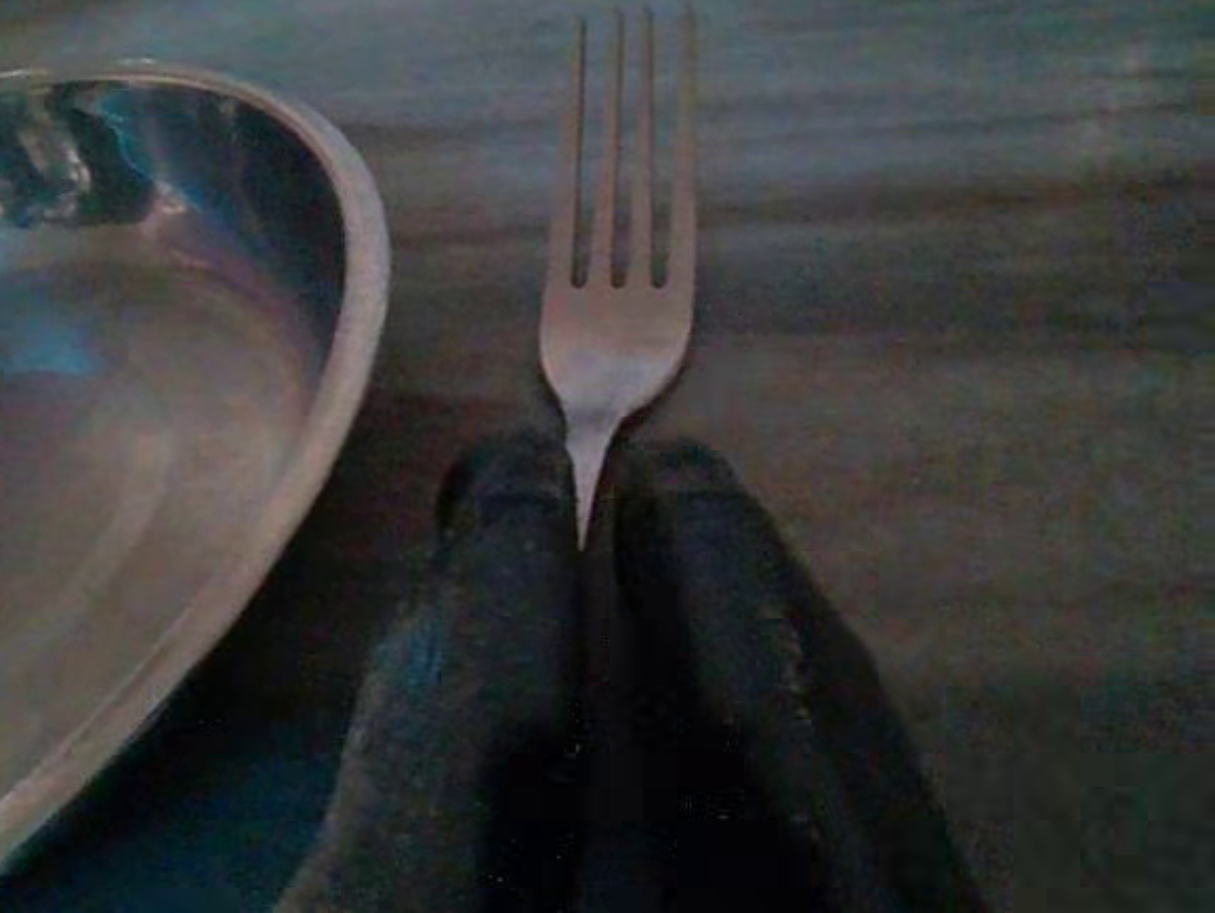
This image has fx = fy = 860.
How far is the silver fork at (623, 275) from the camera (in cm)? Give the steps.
Real size ≈ 2.1 cm
Edges: (550, 269), (692, 282)
Size in the image = √((692 - 550)² + (282 - 269)²) = 143 px
Distance from the camera = focal length × real size / size in the image = 860 × 2.1 / 143 = 12.6 cm
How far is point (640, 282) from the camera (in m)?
0.12
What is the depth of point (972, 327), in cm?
11.2
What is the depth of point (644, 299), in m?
0.12
